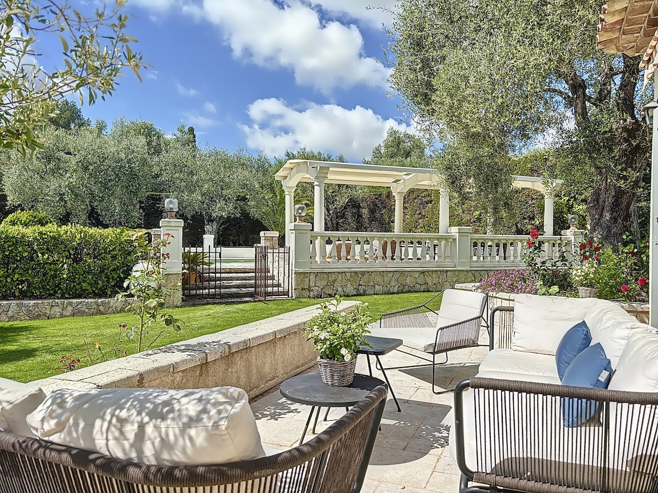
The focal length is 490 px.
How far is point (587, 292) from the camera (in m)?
5.63
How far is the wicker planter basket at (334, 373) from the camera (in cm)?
300.6
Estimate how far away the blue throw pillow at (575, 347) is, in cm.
307.2
